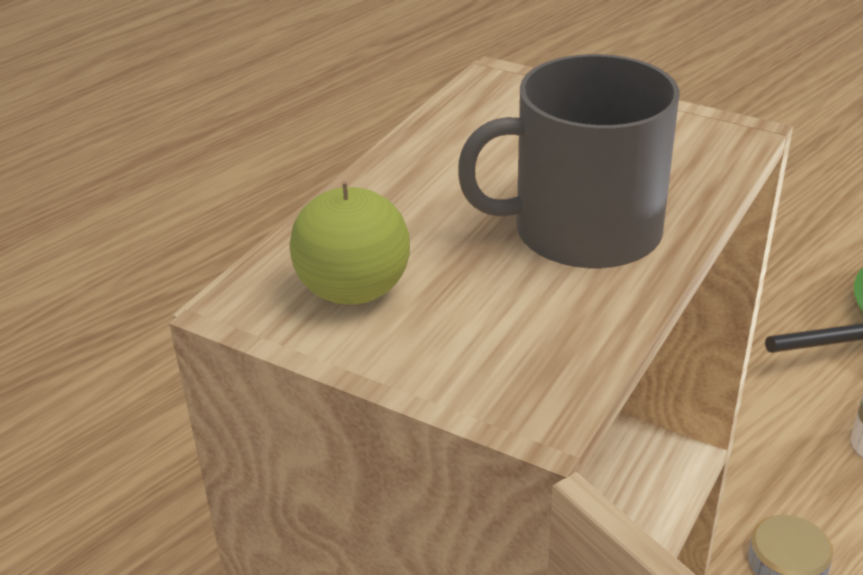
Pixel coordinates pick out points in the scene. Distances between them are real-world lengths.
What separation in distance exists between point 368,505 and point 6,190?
1468 mm

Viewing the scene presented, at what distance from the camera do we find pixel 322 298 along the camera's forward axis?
2.048 feet

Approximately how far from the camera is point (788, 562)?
118.2cm

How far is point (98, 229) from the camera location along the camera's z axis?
177.8cm

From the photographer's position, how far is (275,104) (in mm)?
2094

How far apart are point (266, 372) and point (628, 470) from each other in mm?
425

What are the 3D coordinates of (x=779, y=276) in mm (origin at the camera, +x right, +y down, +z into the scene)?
(506, -16, 1634)

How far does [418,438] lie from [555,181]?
0.164m

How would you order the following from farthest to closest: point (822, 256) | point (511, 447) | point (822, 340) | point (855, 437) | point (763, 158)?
point (822, 256), point (822, 340), point (855, 437), point (763, 158), point (511, 447)

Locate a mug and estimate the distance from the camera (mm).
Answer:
[586,168], 601 mm

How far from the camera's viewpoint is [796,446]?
136.2 cm

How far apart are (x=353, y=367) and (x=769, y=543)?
77.8 cm

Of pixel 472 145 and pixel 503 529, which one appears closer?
pixel 503 529

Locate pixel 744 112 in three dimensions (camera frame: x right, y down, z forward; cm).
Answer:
(56.3, -31.4, 202.2)

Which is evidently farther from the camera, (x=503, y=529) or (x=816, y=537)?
(x=816, y=537)

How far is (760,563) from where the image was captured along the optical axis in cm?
119.2

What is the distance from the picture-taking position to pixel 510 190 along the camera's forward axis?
0.707m

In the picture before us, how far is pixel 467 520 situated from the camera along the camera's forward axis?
0.570m
